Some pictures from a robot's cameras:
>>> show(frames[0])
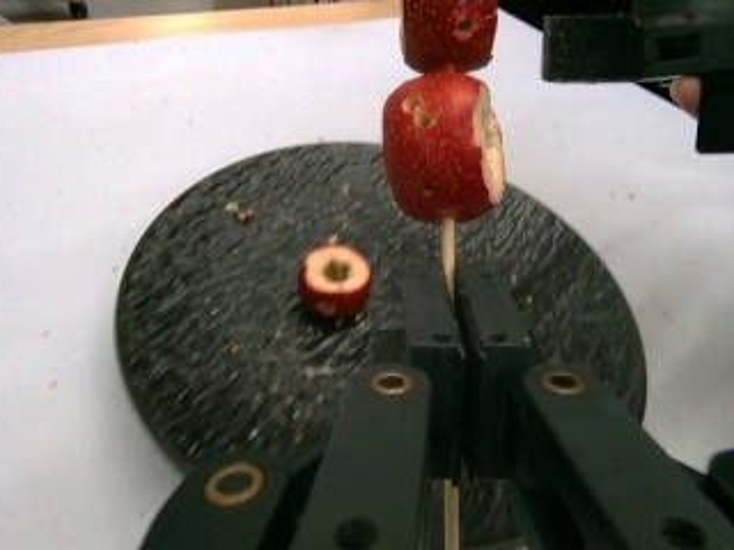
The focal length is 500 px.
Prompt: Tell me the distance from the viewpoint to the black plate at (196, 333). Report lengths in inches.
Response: 7.2 inches

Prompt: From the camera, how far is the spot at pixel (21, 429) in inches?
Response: 6.6 inches

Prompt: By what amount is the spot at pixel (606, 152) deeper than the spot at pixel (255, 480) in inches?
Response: 11.9 inches

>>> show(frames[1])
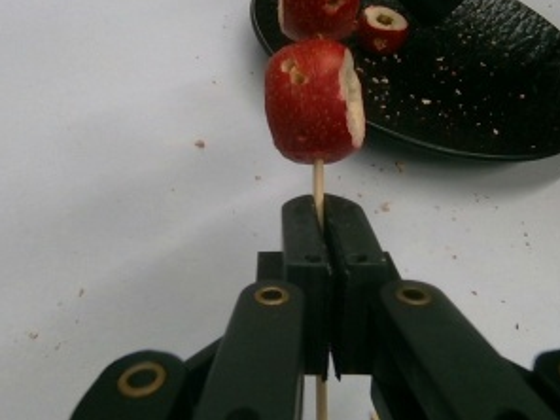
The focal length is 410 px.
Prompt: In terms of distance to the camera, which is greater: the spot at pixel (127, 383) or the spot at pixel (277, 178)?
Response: The spot at pixel (277, 178)

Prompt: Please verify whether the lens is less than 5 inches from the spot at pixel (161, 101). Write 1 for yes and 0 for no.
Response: 0

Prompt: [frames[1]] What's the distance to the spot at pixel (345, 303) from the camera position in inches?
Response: 3.1 inches

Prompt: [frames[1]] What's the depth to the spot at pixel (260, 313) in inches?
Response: 2.7 inches

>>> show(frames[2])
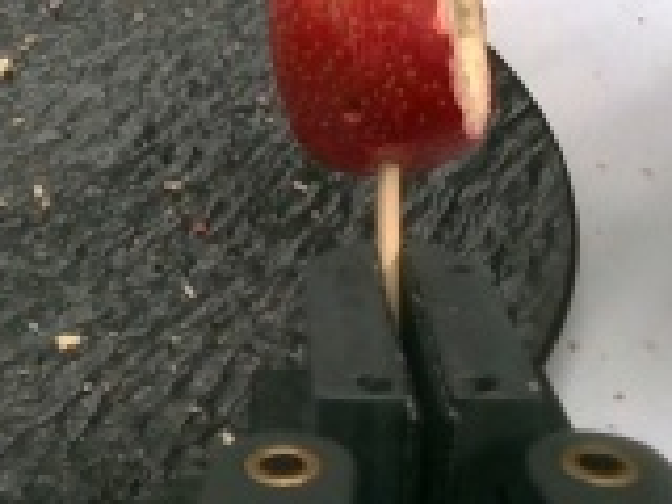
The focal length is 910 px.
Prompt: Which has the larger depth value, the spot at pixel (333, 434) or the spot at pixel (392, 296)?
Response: The spot at pixel (392, 296)

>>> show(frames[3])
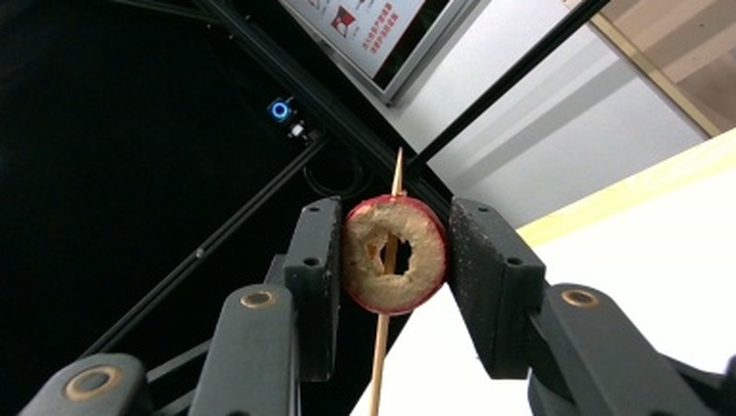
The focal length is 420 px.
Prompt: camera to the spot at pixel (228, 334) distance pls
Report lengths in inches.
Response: 2.4 inches

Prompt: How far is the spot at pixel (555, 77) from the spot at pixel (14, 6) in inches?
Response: 67.3 inches

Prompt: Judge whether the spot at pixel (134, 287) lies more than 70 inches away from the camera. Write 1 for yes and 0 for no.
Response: 0

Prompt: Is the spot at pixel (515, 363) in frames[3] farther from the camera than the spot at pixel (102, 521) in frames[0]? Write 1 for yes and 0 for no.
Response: 0

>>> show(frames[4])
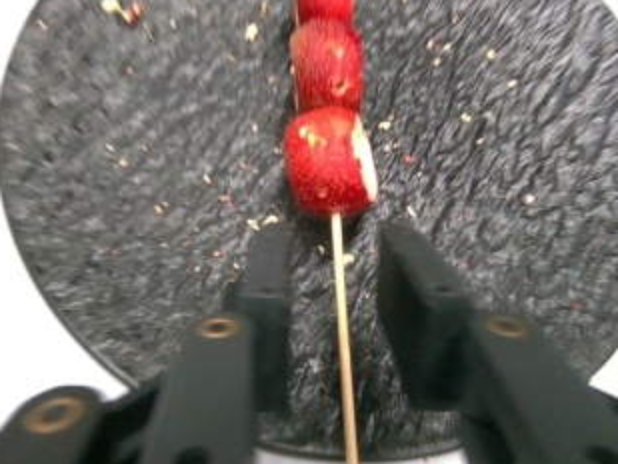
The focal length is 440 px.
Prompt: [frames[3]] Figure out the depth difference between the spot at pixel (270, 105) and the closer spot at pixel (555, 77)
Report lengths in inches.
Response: 8.9 inches

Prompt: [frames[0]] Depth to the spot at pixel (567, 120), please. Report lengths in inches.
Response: 15.4 inches

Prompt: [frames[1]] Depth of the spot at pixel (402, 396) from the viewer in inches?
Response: 2.7 inches

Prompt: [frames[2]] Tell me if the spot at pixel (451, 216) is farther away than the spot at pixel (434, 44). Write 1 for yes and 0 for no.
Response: 1

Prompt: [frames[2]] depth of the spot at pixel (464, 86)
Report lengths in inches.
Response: 3.6 inches

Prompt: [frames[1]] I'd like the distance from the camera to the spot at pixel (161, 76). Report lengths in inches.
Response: 8.5 inches

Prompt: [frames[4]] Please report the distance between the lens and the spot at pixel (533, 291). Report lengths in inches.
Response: 5.1 inches

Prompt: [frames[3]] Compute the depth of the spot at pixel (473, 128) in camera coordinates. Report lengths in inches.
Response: 65.2 inches

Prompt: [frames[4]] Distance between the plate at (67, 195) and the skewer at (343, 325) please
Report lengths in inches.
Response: 3.3 inches

